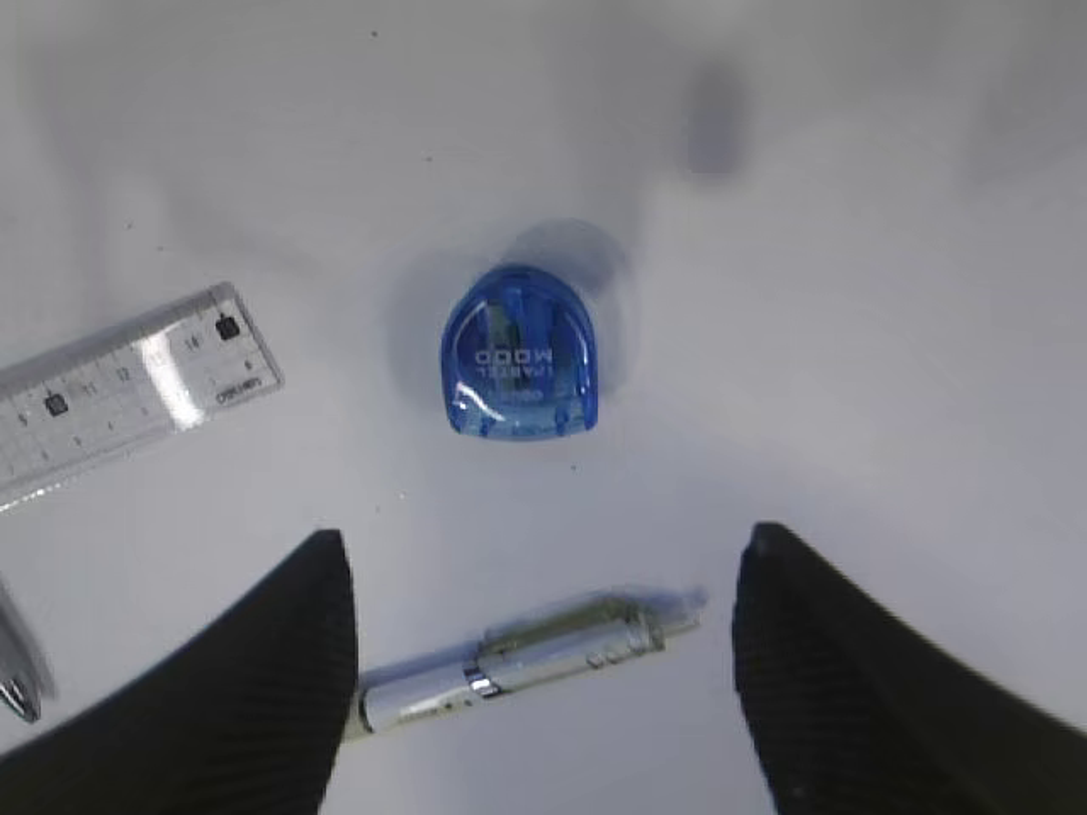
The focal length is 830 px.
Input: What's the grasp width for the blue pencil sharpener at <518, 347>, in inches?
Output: 1.4 in
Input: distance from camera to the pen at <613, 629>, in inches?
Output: 8.6 in
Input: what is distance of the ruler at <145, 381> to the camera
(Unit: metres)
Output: 0.218 m
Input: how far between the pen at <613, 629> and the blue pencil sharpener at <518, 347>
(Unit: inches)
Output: 3.2 in
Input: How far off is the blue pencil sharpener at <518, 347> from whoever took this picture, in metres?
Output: 0.189 m
